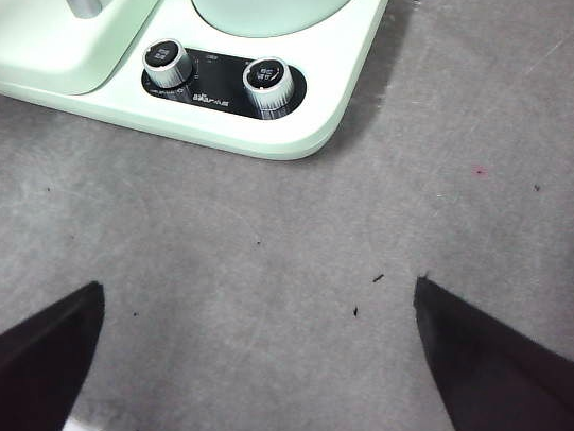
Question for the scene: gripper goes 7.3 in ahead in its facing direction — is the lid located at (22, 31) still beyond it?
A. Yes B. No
A
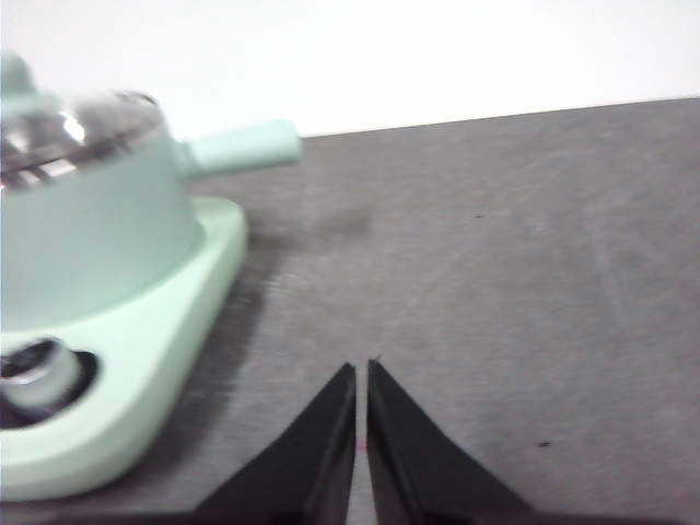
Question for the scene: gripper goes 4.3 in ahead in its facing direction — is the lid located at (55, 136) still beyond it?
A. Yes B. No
A
